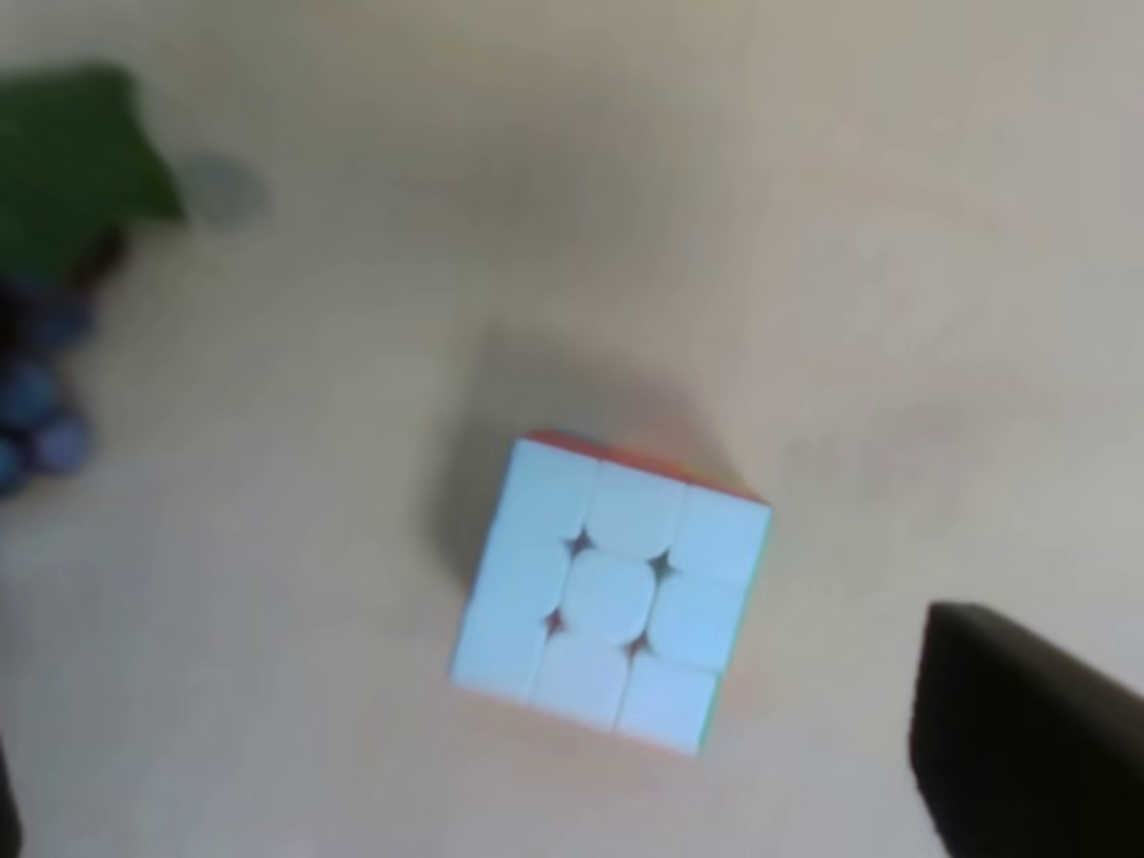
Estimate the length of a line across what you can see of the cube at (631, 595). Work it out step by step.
Actual span ≈ 5.2 cm
Endpoints: (484, 553), (737, 626)
Span in pixels = √((737 − 484)² + (626 − 553)²) = 263 px
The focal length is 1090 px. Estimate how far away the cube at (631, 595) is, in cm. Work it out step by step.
Distance from the camera = focal length × actual span / span in pixels = 1090 × 5.2 / 263 = 21.6 cm
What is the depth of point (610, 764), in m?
0.273
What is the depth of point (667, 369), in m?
0.261
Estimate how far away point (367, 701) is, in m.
0.280
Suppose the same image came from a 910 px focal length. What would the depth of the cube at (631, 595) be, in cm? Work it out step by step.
Distance from the camera = focal length × actual span / span in pixels = 910 × 5.2 / 263 = 18.0 cm
